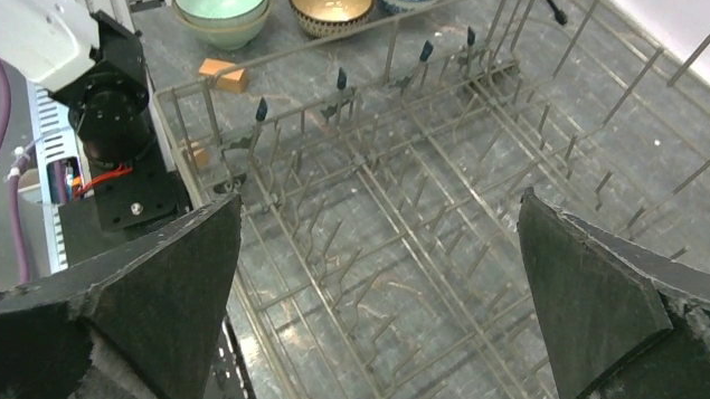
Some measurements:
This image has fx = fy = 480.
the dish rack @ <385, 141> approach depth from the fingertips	11.3 inches.
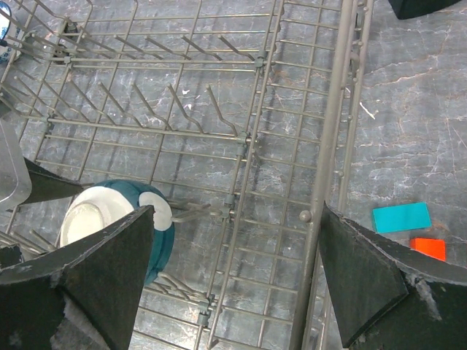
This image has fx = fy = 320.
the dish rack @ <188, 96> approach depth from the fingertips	11.4 inches.
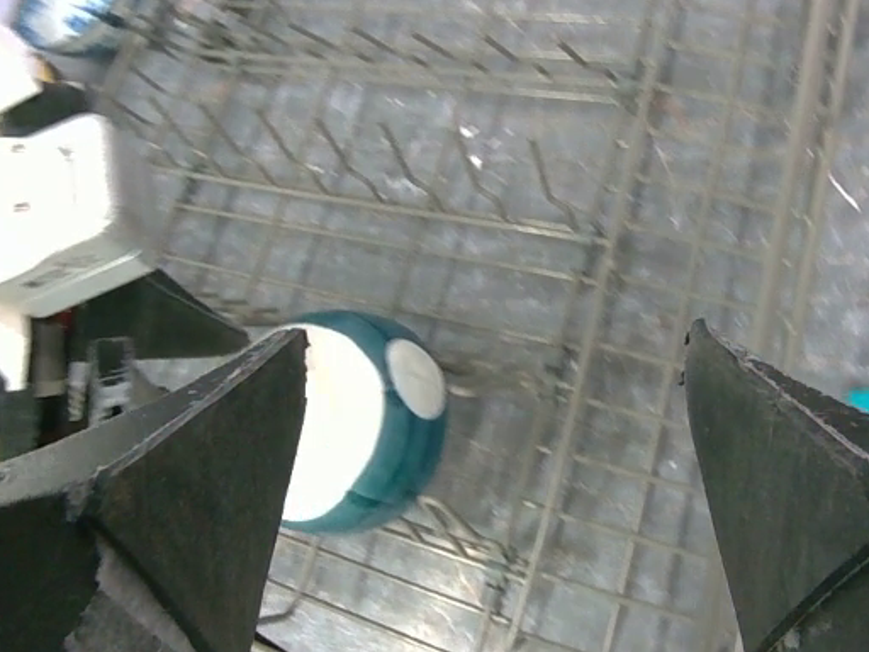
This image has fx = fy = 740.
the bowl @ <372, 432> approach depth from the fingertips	2.7 inches.
